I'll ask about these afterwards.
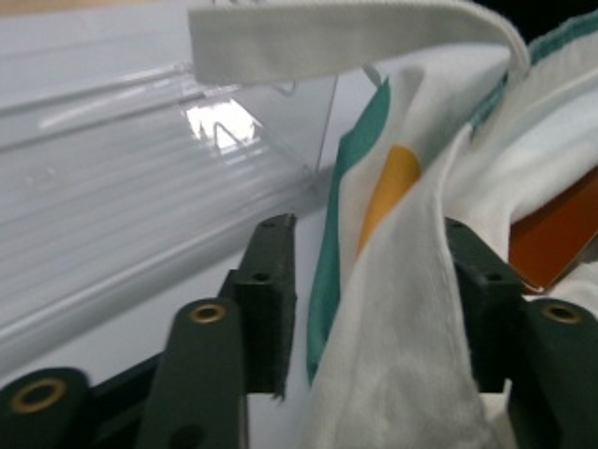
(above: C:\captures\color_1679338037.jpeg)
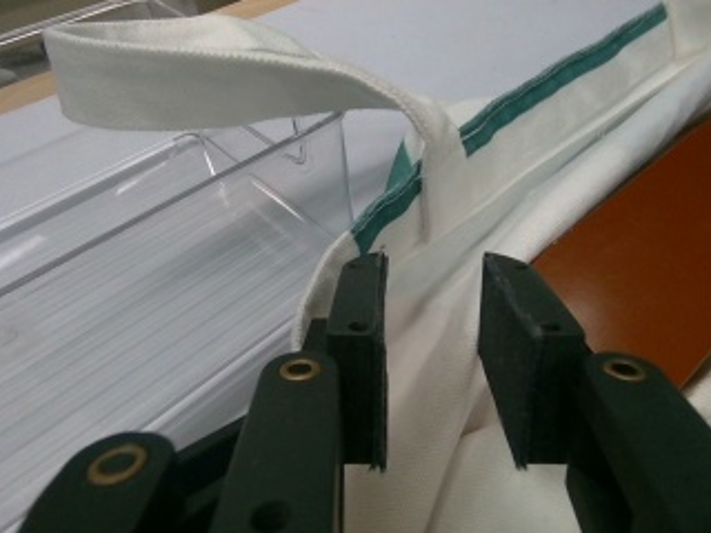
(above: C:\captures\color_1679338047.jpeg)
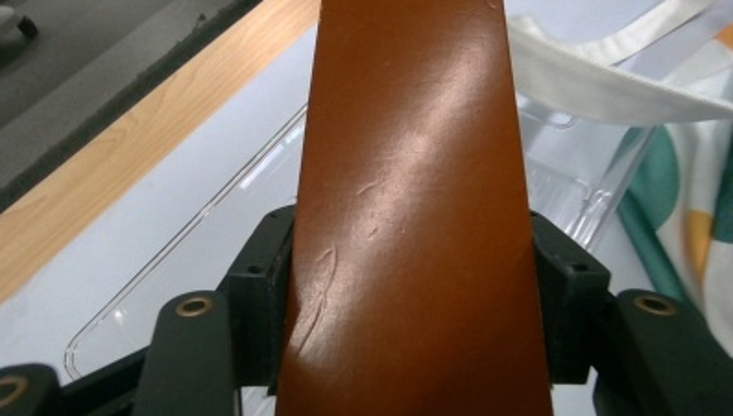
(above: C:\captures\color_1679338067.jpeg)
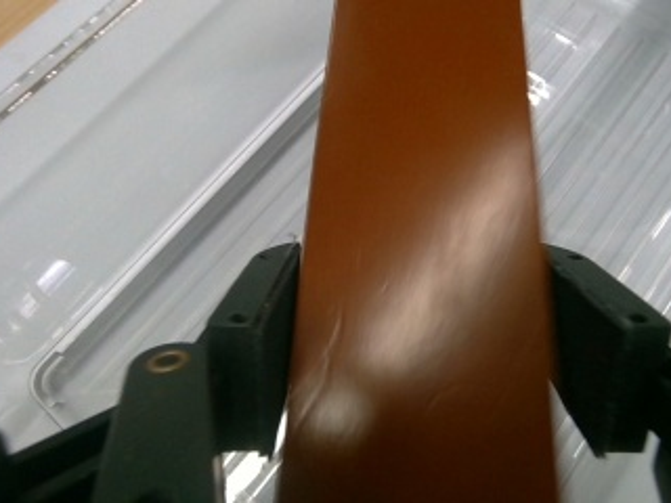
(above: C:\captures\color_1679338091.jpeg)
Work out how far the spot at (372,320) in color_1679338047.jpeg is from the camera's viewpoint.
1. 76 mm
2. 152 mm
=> 1
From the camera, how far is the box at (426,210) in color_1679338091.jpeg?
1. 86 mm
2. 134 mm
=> 1
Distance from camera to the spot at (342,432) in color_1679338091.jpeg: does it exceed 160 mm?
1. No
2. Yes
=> 1
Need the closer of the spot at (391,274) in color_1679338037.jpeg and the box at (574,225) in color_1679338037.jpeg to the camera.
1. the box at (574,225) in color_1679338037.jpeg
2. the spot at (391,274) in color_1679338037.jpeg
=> 2
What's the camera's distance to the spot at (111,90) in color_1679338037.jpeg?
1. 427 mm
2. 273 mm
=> 2
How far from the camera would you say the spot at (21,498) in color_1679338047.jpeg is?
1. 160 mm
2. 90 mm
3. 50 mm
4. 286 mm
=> 1
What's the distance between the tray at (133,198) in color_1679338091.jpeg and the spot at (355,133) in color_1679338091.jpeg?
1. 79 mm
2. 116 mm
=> 2
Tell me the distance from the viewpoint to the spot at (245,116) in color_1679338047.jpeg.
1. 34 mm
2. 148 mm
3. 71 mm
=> 2
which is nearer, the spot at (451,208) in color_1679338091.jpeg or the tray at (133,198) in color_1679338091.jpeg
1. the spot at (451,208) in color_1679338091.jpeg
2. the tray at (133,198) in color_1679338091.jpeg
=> 1
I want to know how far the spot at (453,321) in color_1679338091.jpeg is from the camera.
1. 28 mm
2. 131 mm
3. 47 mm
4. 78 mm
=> 4
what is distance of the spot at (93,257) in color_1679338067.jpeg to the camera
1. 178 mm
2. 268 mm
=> 2
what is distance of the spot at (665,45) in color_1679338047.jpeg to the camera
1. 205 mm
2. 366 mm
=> 1
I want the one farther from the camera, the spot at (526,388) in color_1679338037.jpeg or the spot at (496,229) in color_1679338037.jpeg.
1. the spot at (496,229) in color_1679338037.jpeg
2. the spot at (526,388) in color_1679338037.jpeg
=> 1
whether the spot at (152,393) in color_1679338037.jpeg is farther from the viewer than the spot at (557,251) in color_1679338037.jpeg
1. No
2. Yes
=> 1
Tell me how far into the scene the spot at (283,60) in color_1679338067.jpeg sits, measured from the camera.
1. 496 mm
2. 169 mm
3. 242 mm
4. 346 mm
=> 4
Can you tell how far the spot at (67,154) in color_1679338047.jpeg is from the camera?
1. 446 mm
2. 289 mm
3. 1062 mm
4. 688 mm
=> 2
